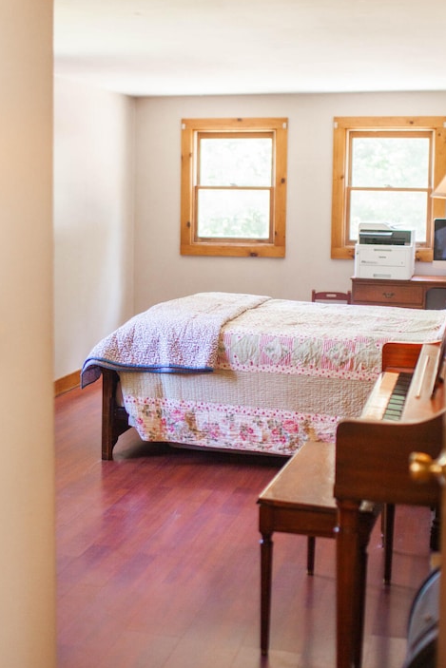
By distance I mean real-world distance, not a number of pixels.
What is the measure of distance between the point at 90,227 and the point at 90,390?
1.34 meters

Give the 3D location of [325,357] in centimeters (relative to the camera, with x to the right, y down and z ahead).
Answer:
(54, 12, 460)

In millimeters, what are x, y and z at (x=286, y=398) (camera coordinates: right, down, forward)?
(340, 344, 4682)

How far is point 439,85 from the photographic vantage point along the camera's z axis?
273 inches

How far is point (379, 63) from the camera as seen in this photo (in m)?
5.83

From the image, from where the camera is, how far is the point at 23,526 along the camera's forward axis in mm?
1831

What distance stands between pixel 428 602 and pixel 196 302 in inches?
139

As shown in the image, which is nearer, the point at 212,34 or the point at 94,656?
the point at 94,656

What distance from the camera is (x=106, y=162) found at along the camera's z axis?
24.1 feet

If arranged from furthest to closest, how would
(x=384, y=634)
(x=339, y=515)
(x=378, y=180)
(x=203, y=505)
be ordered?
(x=378, y=180) > (x=203, y=505) > (x=384, y=634) > (x=339, y=515)

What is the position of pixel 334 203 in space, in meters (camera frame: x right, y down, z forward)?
(0.96, -1.13, 7.49)

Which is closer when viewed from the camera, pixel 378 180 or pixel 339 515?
pixel 339 515

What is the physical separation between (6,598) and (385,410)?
1.53 m

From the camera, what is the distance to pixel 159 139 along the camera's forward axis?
25.9 feet

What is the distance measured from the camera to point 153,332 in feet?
15.8

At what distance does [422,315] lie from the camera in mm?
5442

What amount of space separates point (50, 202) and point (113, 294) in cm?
579

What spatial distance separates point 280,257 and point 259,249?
0.66ft

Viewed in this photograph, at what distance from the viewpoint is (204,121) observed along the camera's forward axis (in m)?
7.73

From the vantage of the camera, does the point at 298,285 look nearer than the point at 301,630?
No

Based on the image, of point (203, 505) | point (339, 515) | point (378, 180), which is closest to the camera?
point (339, 515)

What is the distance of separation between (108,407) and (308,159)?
3.53m

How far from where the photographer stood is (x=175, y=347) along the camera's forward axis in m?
4.76
